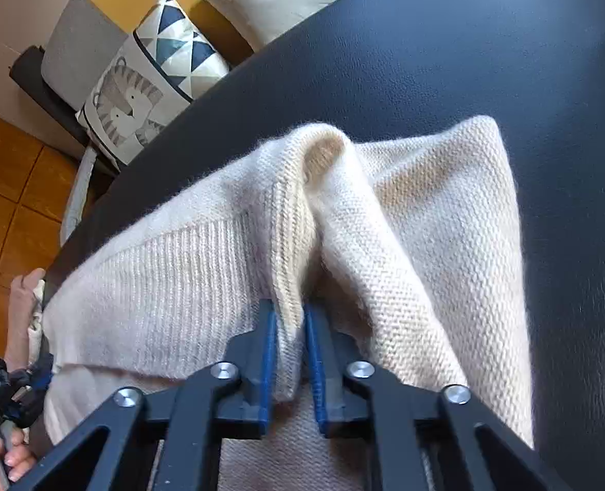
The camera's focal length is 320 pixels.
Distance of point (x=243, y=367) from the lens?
around 8.7 cm
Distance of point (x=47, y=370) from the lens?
around 26.0 cm
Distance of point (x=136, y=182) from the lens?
around 37.1 cm
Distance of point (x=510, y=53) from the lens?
around 12.9 cm
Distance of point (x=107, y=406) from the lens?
around 6.3 cm
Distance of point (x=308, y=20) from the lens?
around 26.2 cm
